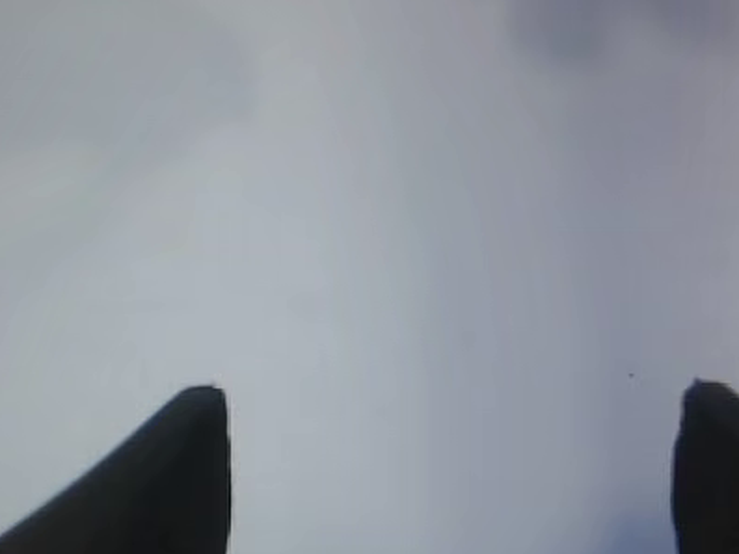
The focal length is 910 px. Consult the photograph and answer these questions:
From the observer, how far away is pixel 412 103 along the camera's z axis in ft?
0.880

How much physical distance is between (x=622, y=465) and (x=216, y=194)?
0.498 ft

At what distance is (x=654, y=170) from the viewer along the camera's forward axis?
0.885ft

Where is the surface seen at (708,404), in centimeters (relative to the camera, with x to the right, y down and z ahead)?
(4.0, 1.5, 10.8)

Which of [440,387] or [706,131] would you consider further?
[440,387]

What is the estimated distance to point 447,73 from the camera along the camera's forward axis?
10.47 inches

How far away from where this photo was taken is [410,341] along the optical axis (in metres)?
0.284

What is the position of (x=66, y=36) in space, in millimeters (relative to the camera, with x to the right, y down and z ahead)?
(-87, -70, 268)

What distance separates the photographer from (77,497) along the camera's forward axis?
0.309ft

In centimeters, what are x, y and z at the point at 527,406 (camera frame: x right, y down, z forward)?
(4.9, 4.0, 28.7)

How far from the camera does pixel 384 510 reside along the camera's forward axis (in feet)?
0.971

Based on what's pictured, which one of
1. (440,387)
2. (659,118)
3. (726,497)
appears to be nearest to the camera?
(726,497)

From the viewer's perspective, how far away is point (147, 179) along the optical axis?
27.6 cm

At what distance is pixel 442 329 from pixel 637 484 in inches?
3.15

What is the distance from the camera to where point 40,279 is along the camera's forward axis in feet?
0.932

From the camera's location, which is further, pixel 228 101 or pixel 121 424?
pixel 121 424

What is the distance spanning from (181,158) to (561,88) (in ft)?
0.376

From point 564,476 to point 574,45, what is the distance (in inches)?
5.29

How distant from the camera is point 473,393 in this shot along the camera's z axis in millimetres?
287

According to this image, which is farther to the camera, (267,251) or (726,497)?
(267,251)

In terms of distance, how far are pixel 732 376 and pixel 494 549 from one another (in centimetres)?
9.3

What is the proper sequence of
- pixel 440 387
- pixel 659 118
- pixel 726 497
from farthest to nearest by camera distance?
pixel 440 387 > pixel 659 118 > pixel 726 497

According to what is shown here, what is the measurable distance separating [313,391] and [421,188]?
7.1 cm
